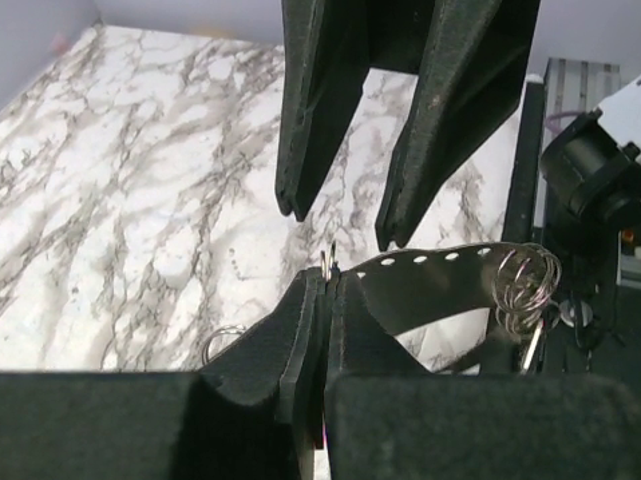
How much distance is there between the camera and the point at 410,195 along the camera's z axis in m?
0.14

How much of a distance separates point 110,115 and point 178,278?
30.9 cm

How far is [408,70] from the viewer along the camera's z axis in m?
0.19

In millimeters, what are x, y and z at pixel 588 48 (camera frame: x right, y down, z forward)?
(361, -258, 673)

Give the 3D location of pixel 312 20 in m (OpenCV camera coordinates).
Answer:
(-0.002, -0.063, 0.147)

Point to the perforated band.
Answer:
[435,261]

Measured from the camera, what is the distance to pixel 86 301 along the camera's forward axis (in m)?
0.56

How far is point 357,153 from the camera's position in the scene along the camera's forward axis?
64.0cm

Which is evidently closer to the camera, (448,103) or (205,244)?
(448,103)

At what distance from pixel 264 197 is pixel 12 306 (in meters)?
0.28

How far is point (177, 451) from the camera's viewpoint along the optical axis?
0.04 m

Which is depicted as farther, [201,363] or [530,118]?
[530,118]

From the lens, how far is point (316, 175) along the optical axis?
0.548ft

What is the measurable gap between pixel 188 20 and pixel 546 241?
663mm

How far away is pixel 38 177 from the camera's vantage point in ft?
2.22

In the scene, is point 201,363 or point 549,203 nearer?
point 201,363

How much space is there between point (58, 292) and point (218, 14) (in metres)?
0.50

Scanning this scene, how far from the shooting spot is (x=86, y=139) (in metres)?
0.71
